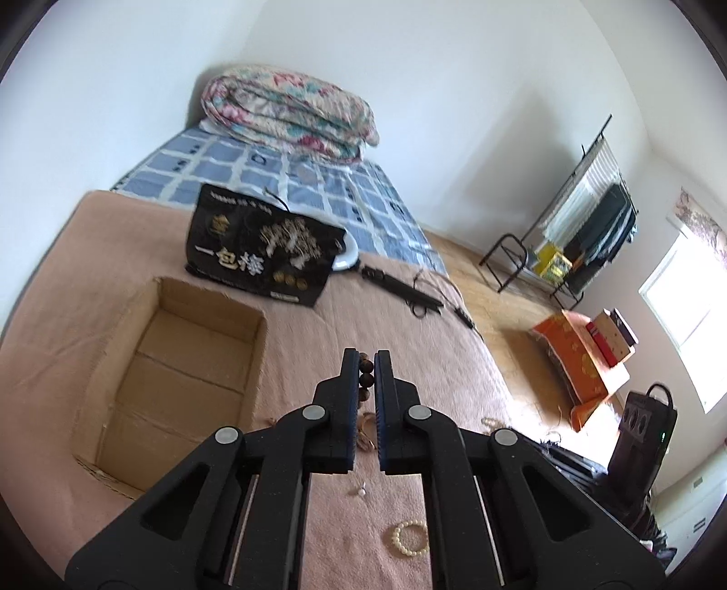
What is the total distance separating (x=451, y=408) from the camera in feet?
1.498

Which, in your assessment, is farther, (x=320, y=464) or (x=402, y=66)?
(x=402, y=66)

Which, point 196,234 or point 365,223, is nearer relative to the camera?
point 196,234

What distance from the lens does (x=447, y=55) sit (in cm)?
116.1

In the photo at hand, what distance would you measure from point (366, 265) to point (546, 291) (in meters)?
2.900

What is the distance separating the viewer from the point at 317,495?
0.256 metres

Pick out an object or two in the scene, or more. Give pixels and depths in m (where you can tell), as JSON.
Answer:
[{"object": "brown wooden bead necklace", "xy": [366, 377]}, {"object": "cardboard box", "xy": [209, 297], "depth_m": 0.320}]

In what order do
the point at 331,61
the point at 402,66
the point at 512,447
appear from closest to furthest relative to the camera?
the point at 512,447 → the point at 331,61 → the point at 402,66

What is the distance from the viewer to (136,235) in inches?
14.52

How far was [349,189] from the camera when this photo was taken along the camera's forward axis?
3.362 feet

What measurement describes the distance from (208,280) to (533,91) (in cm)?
219.6

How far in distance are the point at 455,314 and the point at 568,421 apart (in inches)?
50.87

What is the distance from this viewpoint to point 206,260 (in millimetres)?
380

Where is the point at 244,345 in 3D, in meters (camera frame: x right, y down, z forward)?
(-0.165, 0.081, 0.355)

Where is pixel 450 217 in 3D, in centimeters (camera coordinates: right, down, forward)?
(65.6, -52.5, 202.5)

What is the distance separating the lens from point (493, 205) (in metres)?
2.004

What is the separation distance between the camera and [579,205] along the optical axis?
1.614 m

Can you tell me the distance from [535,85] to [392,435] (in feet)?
7.383
